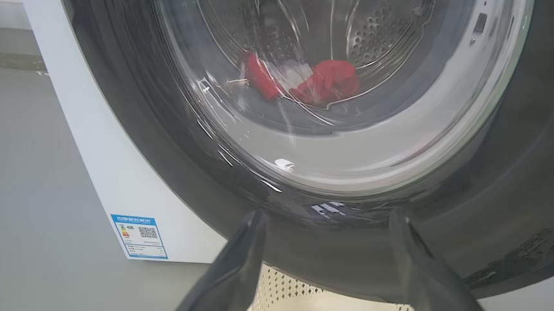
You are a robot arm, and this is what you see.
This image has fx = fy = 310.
Prompt: How far is the point at [73, 309] located from the point at [19, 60]?
1: 43.4 centimetres 2: 21.8 centimetres 3: 171.1 centimetres 4: 86.1 centimetres
Response: 4

Prompt: How far back from the lens is the point at [23, 293]?
1: 50.8 centimetres 2: 26.2 centimetres
Response: 1

Prompt: Depth reading at the point at [61, 287]?
1: 193.7 centimetres 2: 100.4 centimetres 3: 52.0 centimetres
Response: 3

